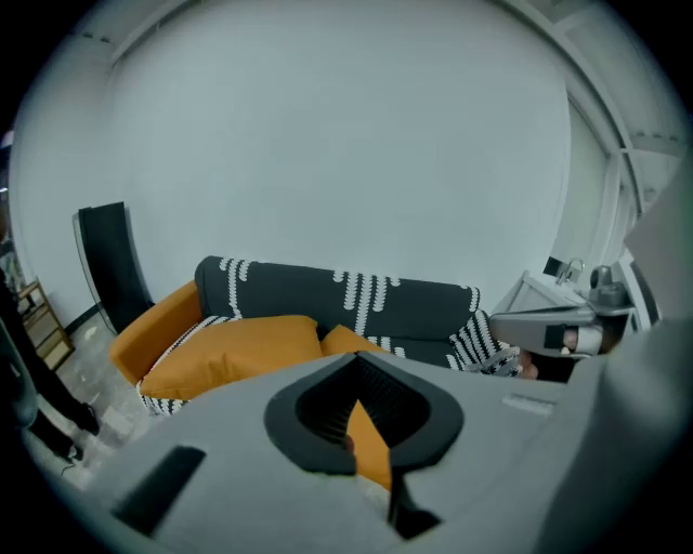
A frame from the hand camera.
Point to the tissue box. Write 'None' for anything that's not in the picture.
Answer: None
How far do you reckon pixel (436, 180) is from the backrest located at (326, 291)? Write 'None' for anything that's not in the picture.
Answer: approx. 68.7cm
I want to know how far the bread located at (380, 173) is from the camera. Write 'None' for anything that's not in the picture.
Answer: None
